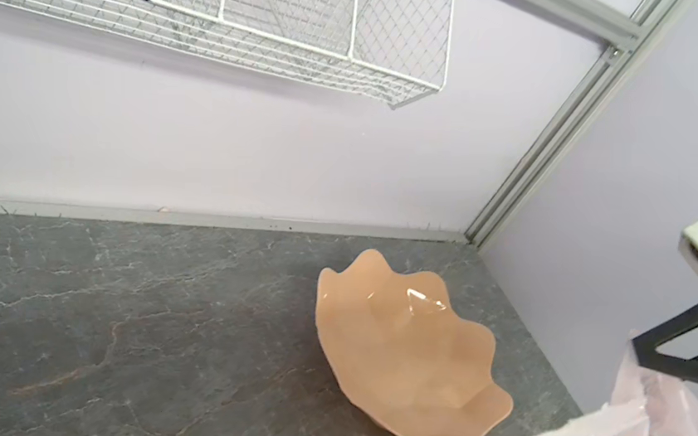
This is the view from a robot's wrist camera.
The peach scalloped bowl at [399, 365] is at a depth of 66.4 cm.
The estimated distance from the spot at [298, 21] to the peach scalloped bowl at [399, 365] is 38.2 cm.
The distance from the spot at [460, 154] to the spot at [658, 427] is 57.8 cm.
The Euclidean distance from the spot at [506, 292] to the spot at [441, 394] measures 36.5 cm.
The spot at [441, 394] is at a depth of 63.6 cm.
